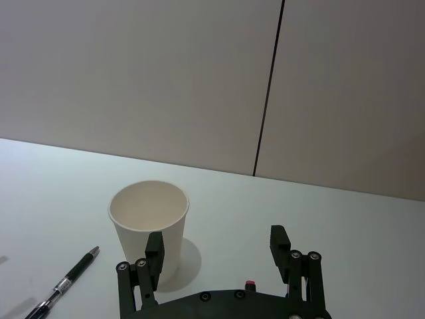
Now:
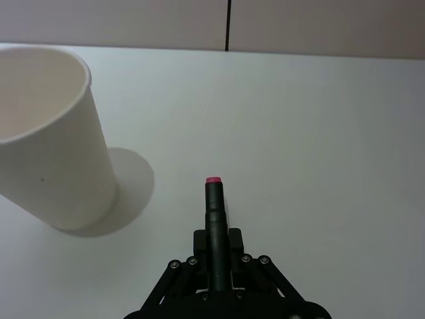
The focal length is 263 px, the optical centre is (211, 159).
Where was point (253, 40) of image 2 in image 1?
[273, 171]
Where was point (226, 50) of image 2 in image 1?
[253, 175]
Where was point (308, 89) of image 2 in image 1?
[310, 210]
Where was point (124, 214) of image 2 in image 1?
[182, 281]
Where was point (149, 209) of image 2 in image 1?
[197, 280]
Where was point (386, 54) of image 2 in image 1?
[369, 190]
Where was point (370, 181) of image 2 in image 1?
[350, 282]
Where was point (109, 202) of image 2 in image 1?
[175, 271]
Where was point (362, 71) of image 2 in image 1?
[351, 200]
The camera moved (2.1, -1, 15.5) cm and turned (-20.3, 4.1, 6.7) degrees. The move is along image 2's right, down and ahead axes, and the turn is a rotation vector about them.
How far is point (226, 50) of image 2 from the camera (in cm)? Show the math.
Same point in image 1: (253, 175)
Lens distortion: small
Without the rotation = (253, 175) rotated by (20.3, -4.1, -6.7) degrees = (231, 76)
Shift in y = 76 − 50 = 26 px
Pixels from centre = 76 − 159 = -83 px
Depth = (focal length × move down − pixels from centre × move ahead) ÷ shift = (263 × (-1) − (-83) × 15.5) ÷ 26 = (-263 − (-1286.5)) ÷ 26 = 1023.5 ÷ 26 = 39.4 cm
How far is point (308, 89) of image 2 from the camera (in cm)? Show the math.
Same point in image 1: (310, 210)
Lens distortion: small
Without the rotation = (310, 210) rotated by (20.3, -4.1, -6.7) degrees = (289, 105)
Shift in x = 289 − 308 = -19 px
Pixels from centre = 289 − 211 = 78 px
Depth = (focal length × move right − pixels from centre × move ahead) ÷ shift = (263 × 2.1 − 78 × 15.5) ÷ (-19) = (552.3 − 1209) ÷ (-19) = -656.7 ÷ (-19) = 34.6 cm
